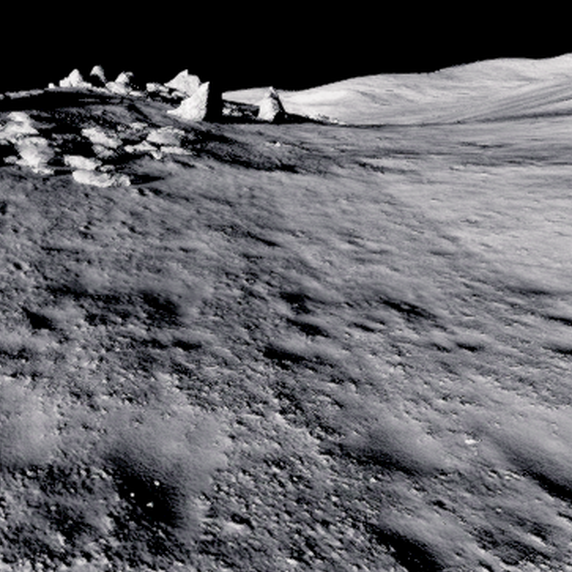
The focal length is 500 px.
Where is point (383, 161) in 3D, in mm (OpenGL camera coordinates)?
(3629, 4761, -20983)

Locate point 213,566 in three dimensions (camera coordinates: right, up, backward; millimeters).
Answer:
(-591, -2296, -3902)

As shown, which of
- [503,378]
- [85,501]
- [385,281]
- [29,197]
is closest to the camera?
[85,501]

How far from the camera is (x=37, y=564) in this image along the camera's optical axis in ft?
12.0

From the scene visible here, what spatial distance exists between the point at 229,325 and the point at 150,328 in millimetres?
1237

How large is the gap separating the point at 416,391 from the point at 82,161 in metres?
14.0

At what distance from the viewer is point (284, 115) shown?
37.3m

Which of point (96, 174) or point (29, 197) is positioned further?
point (96, 174)

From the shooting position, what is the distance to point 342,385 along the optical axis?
21.9 feet

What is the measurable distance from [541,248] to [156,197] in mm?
9547

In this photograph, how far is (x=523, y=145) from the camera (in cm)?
2238

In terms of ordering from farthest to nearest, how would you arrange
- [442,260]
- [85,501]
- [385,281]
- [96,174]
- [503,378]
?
[96,174], [442,260], [385,281], [503,378], [85,501]

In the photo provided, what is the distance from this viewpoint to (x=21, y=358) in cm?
634

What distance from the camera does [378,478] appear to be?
517 cm

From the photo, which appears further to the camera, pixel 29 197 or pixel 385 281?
pixel 29 197

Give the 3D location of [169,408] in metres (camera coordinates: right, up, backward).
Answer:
(-1.39, -1.46, -5.75)

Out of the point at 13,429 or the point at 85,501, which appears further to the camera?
the point at 13,429

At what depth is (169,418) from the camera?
18.4ft

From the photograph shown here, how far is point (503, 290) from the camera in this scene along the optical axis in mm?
9871

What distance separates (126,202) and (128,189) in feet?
4.38

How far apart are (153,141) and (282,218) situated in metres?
10.5

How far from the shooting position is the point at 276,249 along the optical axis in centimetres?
1147

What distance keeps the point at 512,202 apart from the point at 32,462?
13606 mm
